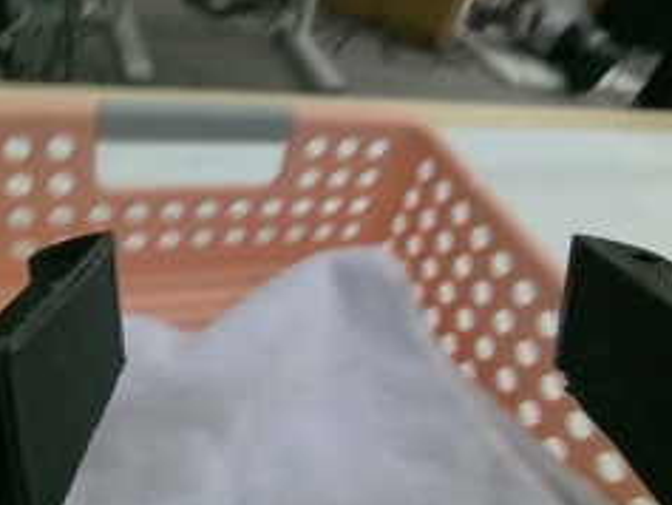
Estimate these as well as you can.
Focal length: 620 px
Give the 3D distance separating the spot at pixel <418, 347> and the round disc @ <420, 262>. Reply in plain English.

I can't tell, because I don't see any round disc.

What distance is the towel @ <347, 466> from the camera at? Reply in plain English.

23 centimetres or so.

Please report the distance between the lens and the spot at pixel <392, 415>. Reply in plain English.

Its depth is about 25 centimetres.

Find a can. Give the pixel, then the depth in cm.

The camera can't see the can from here.

